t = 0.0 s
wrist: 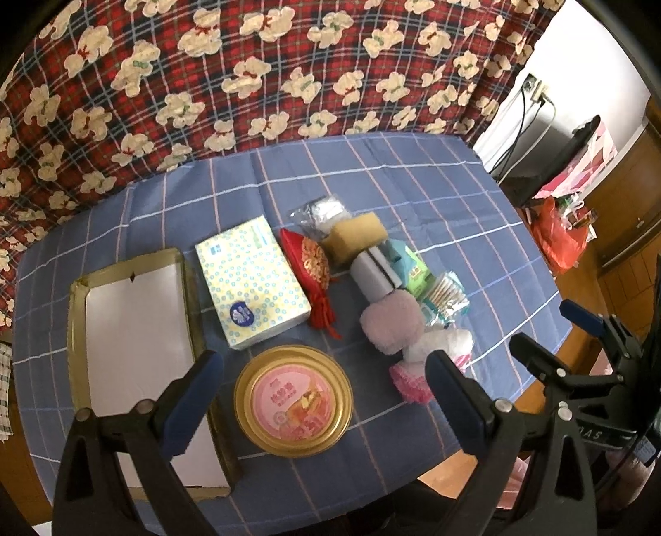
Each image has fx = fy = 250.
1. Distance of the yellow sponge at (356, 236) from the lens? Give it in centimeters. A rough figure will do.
29 cm
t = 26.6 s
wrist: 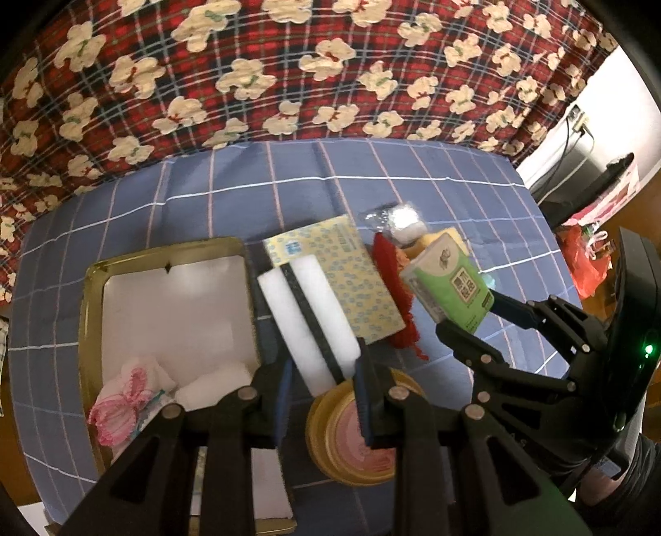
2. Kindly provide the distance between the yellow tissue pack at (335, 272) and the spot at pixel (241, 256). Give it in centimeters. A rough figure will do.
11 cm
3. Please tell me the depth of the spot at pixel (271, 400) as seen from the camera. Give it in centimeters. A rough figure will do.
7 cm
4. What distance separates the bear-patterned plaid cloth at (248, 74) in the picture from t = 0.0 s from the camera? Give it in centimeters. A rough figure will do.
26 cm
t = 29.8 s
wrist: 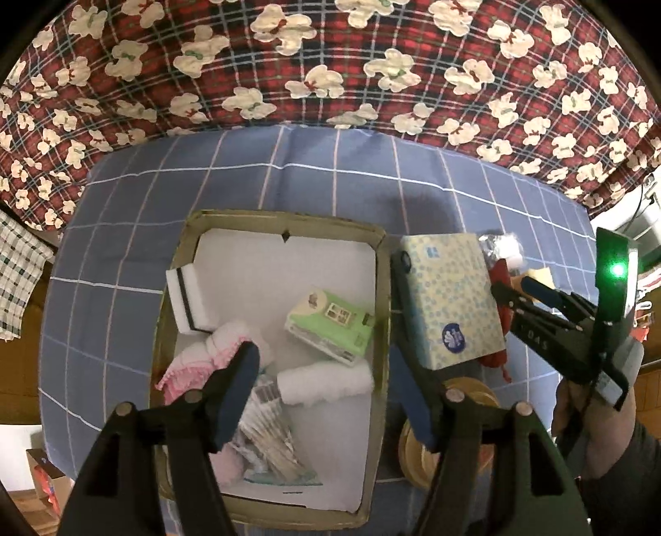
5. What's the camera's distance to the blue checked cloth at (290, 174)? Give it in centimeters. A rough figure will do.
30 cm
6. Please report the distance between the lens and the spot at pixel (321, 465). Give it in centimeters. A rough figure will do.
19 cm
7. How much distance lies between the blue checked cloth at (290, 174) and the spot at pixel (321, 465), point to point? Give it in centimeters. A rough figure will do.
33 cm
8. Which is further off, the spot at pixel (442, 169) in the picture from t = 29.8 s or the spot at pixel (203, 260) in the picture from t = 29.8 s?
The spot at pixel (442, 169) in the picture from t = 29.8 s
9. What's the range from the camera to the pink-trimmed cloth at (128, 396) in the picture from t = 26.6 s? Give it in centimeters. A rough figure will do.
16 cm
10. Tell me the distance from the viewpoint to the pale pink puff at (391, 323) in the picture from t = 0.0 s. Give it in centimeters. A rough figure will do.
25 cm
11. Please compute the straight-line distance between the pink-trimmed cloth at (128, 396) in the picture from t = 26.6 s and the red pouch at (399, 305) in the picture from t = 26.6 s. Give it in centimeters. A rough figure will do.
27 cm
